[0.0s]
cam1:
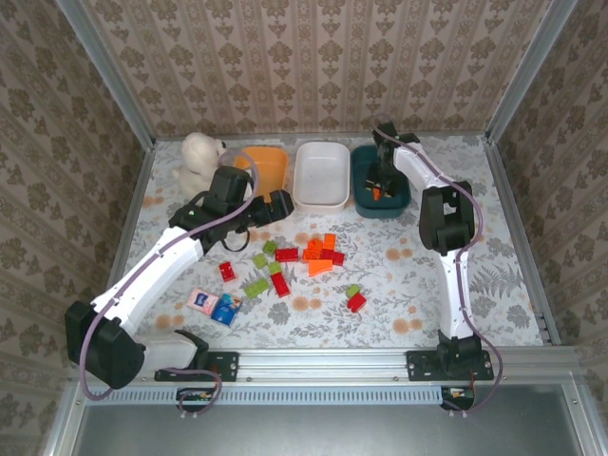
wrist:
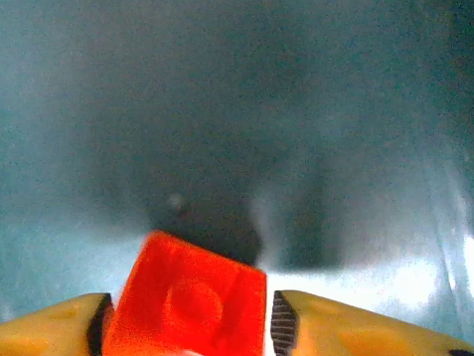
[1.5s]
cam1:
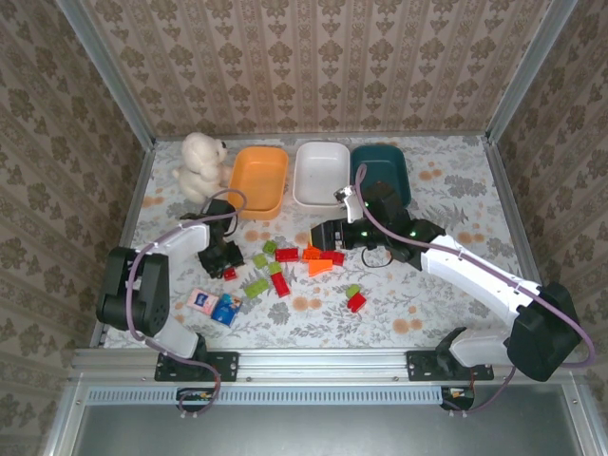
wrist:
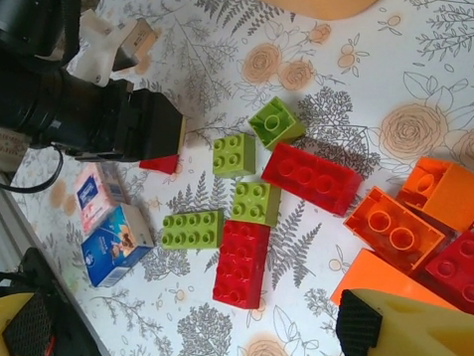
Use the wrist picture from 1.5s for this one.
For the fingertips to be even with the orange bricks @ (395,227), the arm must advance 12.3 cm.
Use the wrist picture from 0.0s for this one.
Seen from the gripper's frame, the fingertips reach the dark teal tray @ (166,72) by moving 0.6 cm to the left, 5.2 cm up and 2.3 cm forward.
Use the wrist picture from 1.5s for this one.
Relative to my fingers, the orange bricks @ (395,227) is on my right.
